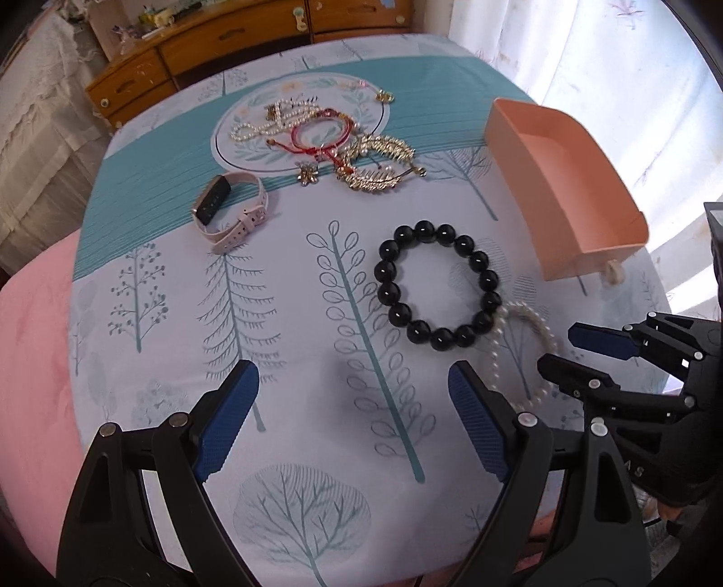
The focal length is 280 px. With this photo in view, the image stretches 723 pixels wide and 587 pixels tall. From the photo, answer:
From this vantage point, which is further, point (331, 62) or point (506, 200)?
point (331, 62)

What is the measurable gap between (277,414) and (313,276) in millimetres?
97

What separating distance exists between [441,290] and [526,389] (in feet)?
0.309

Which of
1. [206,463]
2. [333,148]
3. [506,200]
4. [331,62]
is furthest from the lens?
[331,62]

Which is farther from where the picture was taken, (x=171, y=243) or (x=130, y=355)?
(x=171, y=243)

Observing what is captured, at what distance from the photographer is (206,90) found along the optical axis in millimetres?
314

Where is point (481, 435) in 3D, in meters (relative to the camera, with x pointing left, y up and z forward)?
(-0.044, -0.052, 0.078)

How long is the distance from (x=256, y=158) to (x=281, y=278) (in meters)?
0.134

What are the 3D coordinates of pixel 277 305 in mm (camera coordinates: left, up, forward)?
(53, -14, 185)

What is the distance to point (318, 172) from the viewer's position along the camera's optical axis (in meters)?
0.225

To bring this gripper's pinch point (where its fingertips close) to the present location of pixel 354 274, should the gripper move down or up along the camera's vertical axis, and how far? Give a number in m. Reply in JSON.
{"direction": "up", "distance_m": 0.041}

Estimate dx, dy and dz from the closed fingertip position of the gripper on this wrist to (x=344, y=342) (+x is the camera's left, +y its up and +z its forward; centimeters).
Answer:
(0.7, -0.2, 4.3)

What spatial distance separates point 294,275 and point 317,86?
0.260 meters

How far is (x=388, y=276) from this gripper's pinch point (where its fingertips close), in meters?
0.065

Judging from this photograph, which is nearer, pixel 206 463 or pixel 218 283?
pixel 206 463

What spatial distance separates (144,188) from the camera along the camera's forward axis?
0.790 ft

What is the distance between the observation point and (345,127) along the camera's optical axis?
23.8cm

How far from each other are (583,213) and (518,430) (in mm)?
249

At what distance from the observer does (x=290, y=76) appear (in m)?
0.299

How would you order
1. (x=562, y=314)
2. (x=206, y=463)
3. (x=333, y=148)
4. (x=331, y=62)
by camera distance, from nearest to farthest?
(x=206, y=463), (x=562, y=314), (x=333, y=148), (x=331, y=62)

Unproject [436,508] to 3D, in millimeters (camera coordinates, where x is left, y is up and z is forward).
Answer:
(-53, -145, 130)

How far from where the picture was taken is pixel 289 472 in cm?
14.5

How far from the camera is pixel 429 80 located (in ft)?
0.925

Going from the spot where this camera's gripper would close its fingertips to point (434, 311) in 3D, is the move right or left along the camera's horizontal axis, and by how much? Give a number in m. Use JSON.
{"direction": "right", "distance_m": 0.053}

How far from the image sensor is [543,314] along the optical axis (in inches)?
6.77

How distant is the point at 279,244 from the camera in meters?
0.201

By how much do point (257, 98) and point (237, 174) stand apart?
165 millimetres
